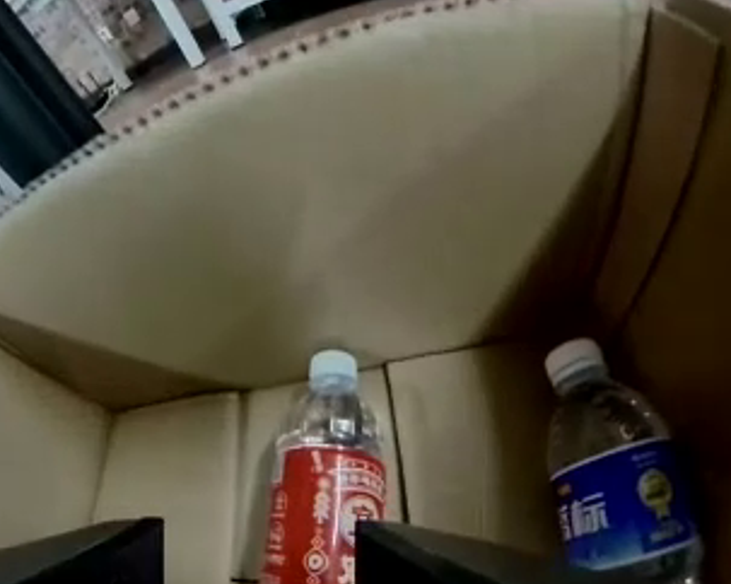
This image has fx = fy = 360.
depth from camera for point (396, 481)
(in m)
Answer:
roughly 0.208 m
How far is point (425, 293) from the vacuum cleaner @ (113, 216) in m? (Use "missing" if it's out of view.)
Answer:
missing
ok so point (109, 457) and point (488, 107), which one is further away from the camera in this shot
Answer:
point (109, 457)
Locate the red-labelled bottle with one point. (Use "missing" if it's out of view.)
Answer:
(317, 573)
